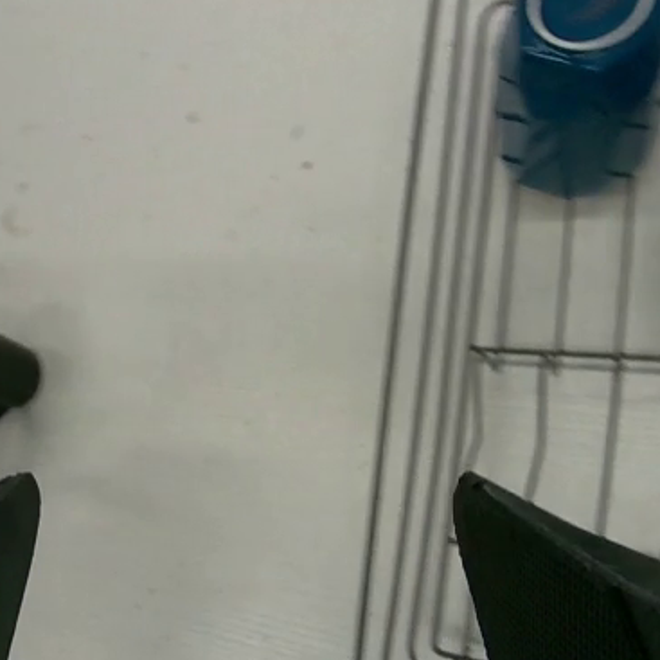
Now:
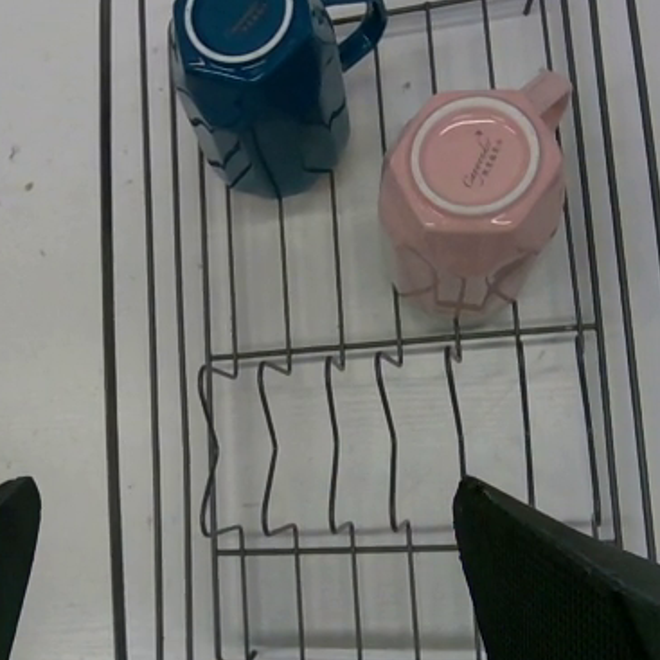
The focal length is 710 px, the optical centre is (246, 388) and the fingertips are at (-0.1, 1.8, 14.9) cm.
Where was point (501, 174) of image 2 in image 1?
out of view
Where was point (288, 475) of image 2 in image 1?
[542, 481]
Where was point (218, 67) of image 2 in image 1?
[556, 53]
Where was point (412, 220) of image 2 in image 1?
out of view
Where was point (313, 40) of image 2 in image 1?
out of view
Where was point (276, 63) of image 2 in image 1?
[619, 54]
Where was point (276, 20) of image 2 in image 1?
[626, 10]
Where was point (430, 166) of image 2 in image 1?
out of view
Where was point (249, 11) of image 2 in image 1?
out of view
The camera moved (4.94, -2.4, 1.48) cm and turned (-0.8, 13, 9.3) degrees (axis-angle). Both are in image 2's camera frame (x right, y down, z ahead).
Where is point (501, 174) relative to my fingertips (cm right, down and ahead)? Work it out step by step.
In image 1: out of view, so can't triangulate
Depth ≈ 26.6 cm
Right of the camera = (x - centre x) · depth / focal length = (501 - 246) · 26.6 / 710 = 9.6 cm
Down from the camera = (y - centre y) · depth / focal length = (174 - 388) · 26.6 / 710 = -8.0 cm
From the fingertips = (right, down, depth) - fingertips = (9.6, -8.0, 26.6) - (-0.1, 1.8, 14.9) = (9.7, -9.8, 11.7) cm
Between the fingers? no
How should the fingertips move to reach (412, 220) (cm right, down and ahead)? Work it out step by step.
In image 1: out of view, so can't triangulate
Depth ≈ 27.8 cm
Right of the camera = (x - centre x) · depth / focal length = (412 - 246) · 27.8 / 710 = 6.5 cm
Down from the camera = (y - centre y) · depth / focal length = (220 - 388) · 27.8 / 710 = -6.6 cm
From the fingertips = (right, down, depth) - fingertips = (6.5, -6.6, 27.8) - (-0.1, 1.8, 14.9) = (6.6, -8.4, 12.9) cm
Between the fingers? no
